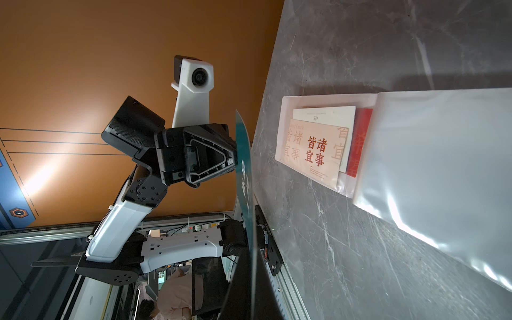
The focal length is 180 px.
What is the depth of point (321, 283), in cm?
34.3
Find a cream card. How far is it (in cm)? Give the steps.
Location: (315, 141)
Endpoints: (307, 176), (320, 124)
Size in the image = √((320 − 307)² + (176 − 124)²) = 54 px
Actual size ≈ 9.6 cm
Depth = focal length × actual size ÷ size in the image = 180 × 9.6 ÷ 54 = 32.0 cm
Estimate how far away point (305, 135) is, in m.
0.355
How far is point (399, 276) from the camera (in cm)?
22.3
